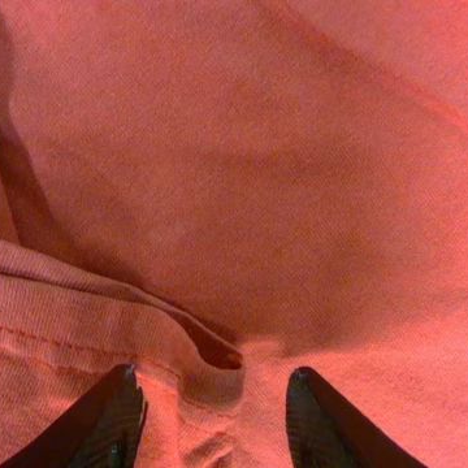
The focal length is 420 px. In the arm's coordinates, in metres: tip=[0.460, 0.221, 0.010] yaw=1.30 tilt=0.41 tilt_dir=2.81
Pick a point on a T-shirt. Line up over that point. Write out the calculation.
T-shirt: pixel (321, 169)
Going straight down, the gripper lands at: (210, 373)
Offset right in the picture ~ 0.027 m
Offset up in the picture ~ 0.051 m
Picture right, in the arm's axes = (cos(yaw), sin(yaw)) = (cos(1.30), sin(1.30)) = (0.267, 0.964)
Picture up, in the arm's axes = (-sin(yaw), cos(yaw)) = (-0.964, 0.267)
Move = offset right * picture right + offset up * picture up = 0.027 * (0.267, 0.964) + 0.051 * (-0.964, 0.267) = (-0.042, 0.040) m
Target = tip + move = (0.460, 0.221) + (-0.042, 0.040) = (0.418, 0.261) m
Length of the move = sqrt((-0.042)**2 + 0.040**2) = 0.058 m
Already lined up (within 0.02 m)? 0.058 >= 0.02, so no
